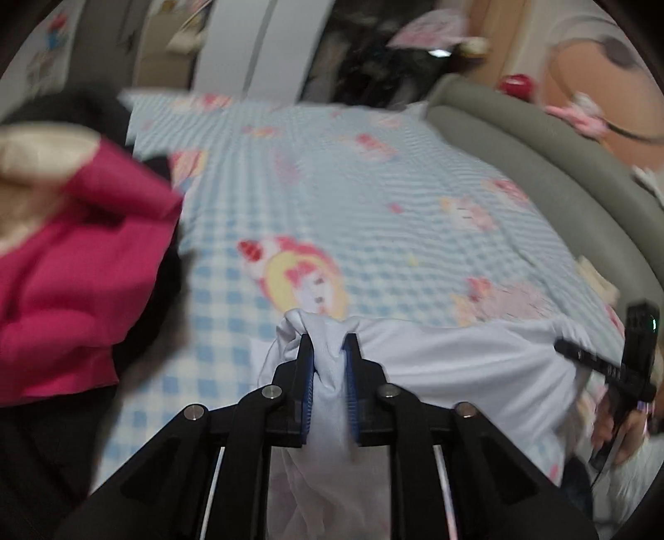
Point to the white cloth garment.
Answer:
(457, 357)

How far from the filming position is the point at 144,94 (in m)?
0.510

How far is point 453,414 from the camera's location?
0.065m

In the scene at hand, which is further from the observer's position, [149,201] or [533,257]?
[533,257]

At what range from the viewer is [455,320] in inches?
10.85

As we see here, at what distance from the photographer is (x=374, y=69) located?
1.438 meters

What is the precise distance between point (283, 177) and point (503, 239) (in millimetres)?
481

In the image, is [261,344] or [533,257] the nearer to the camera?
[261,344]

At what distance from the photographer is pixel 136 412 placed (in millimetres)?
113

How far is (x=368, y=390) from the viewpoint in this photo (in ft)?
0.268

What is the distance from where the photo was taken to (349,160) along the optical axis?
0.499 meters

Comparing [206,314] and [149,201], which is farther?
[206,314]

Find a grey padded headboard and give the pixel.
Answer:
(540, 166)

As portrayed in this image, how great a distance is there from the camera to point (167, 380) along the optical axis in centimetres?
13.4

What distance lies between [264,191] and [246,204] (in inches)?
1.62

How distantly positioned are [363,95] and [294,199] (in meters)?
1.827

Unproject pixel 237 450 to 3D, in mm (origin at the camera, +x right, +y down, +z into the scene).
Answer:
(-23, 45, 52)

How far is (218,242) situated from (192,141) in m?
0.293

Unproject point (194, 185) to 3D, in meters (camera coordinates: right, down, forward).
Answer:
(-0.166, -0.116, 0.283)

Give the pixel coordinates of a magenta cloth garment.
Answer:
(75, 283)
